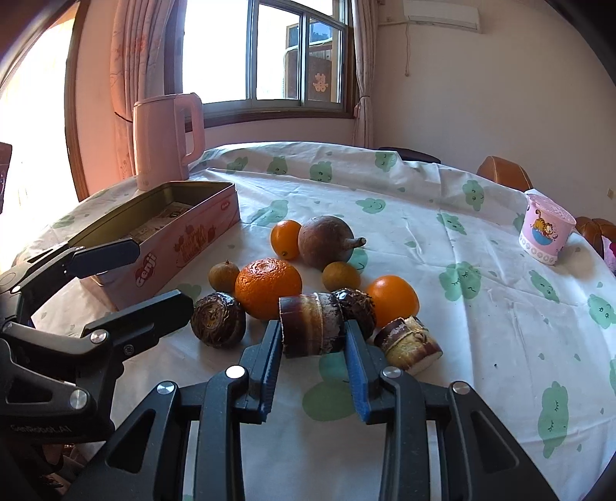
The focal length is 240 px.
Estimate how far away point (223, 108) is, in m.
1.12
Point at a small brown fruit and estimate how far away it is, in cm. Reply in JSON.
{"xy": [326, 241], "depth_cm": 18.4}
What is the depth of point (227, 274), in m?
0.18
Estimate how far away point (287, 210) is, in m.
0.30
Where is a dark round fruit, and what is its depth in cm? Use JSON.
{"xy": [219, 319], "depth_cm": 13.5}
